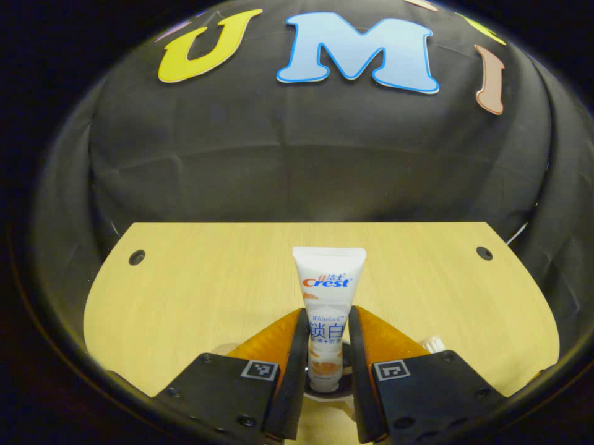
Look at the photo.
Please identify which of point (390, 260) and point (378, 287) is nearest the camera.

point (378, 287)

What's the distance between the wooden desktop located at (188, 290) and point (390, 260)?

43.5 cm

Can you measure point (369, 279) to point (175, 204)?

62.0 cm

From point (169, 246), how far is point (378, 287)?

51.2 cm

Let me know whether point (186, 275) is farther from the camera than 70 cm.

nope

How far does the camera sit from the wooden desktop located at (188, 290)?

34.5 cm

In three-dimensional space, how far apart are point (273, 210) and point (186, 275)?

31.6 cm

